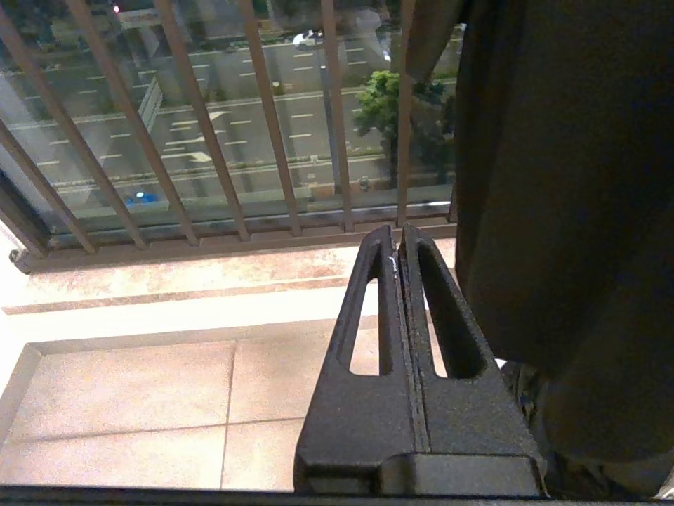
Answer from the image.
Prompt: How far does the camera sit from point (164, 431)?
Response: That's 1.213 metres.

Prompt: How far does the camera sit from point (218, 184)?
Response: That's 1.061 metres.

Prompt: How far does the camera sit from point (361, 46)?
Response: That's 0.811 metres.

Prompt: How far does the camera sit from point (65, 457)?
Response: That's 1.195 metres.

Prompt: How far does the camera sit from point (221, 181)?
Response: That's 1.033 metres.

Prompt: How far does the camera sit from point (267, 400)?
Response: That's 1.237 metres.

